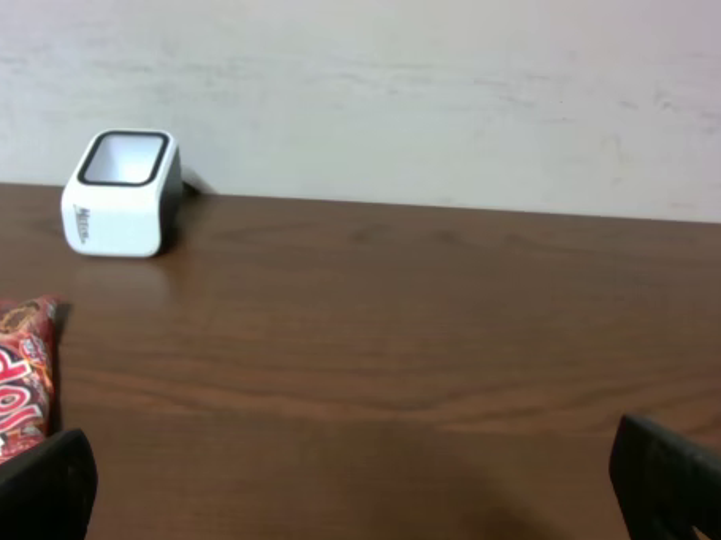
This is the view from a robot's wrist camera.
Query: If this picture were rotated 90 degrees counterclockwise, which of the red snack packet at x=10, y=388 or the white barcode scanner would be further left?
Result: the white barcode scanner
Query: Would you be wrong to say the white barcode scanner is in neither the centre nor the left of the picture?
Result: yes
